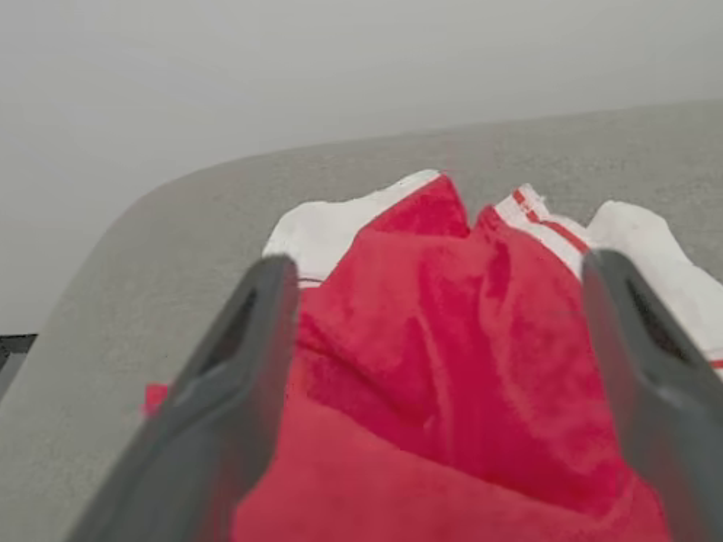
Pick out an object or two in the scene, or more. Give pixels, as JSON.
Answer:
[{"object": "garment", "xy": [447, 430]}]

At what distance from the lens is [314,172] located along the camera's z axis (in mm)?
365

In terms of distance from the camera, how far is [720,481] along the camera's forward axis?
70 mm

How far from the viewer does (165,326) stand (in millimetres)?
322

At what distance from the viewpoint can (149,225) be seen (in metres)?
0.37

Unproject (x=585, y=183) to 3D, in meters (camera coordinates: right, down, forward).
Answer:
(0.101, -0.039, 0.315)

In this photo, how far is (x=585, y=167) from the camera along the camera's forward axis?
1.055 ft

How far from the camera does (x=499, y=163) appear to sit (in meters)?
0.34

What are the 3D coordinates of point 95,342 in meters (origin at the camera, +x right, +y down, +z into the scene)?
(-0.113, 0.029, 0.327)

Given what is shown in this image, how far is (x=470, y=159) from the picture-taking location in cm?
34.4

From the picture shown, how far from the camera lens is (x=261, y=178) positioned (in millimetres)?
372
